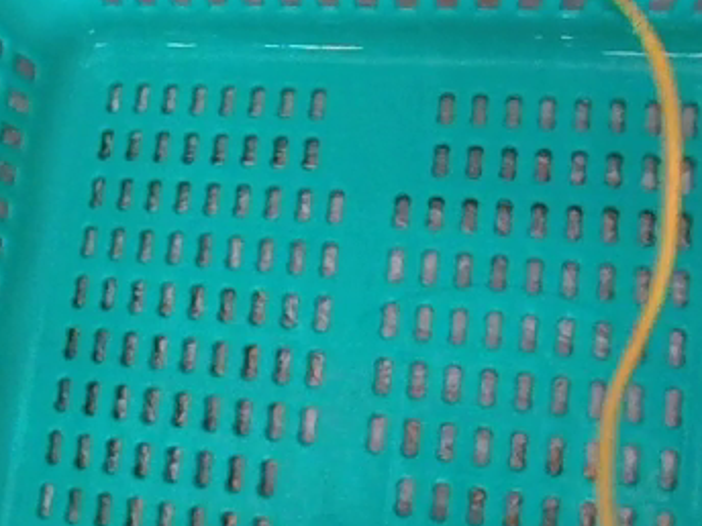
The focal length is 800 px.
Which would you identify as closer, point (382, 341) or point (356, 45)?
point (382, 341)

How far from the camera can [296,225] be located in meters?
0.223

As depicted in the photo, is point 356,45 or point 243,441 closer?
point 243,441

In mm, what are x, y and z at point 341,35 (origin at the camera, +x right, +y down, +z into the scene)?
(-3, -64, 233)

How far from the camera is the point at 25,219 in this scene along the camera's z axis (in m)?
0.224

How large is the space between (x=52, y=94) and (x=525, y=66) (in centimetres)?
13.6

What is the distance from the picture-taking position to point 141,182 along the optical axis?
0.760 ft

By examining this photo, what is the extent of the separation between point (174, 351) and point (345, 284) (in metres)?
0.051

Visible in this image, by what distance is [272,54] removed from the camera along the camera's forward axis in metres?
0.237

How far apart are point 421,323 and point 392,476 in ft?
0.136

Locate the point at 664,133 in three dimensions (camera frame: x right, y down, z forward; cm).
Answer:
(8.0, -3.3, 21.6)

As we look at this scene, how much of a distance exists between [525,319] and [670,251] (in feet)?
0.124

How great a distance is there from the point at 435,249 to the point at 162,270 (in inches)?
3.01

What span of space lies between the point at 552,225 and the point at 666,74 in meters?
0.044

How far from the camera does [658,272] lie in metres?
0.203

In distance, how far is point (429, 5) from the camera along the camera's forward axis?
0.727ft

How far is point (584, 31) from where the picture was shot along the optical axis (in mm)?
222

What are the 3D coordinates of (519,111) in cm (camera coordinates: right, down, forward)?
(4.5, -4.1, 22.6)

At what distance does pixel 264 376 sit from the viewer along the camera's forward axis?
213 millimetres

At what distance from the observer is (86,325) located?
22.2cm
